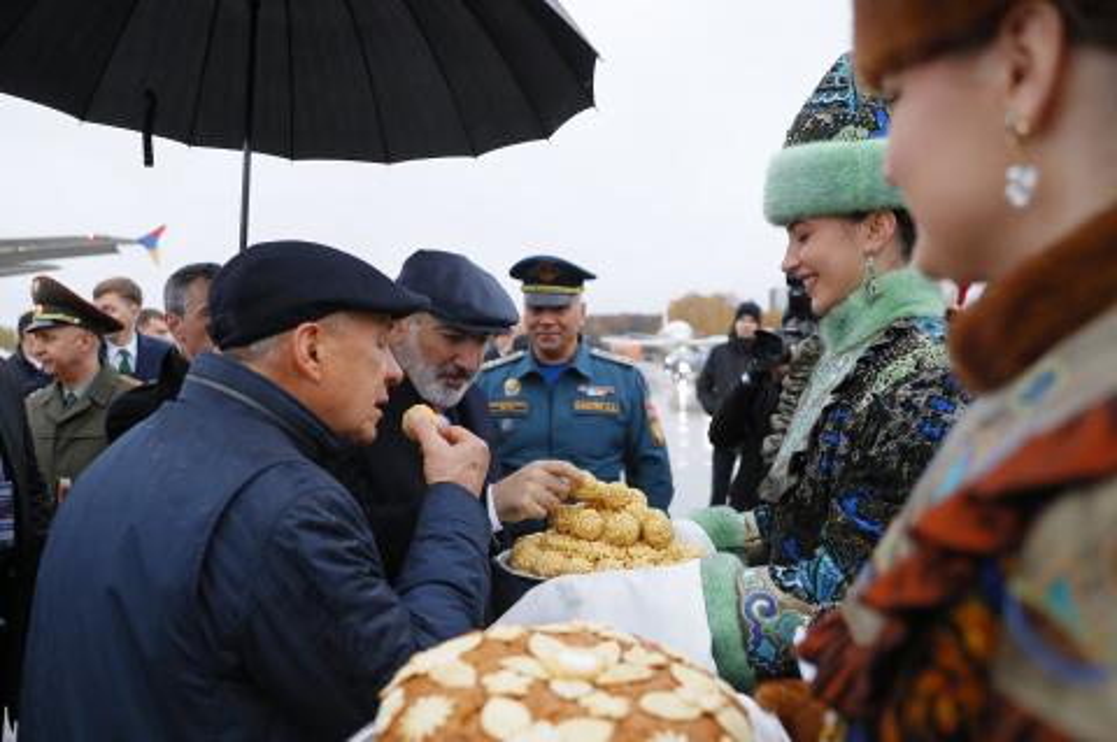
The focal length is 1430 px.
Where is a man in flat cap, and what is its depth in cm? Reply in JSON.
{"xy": [447, 391], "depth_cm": 242.6}
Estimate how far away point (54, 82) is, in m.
2.31
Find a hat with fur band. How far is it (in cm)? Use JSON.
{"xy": [831, 154], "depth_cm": 182.2}
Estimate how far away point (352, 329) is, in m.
1.76
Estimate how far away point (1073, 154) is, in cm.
109.3
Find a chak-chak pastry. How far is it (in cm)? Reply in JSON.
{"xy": [601, 536], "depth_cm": 204.9}
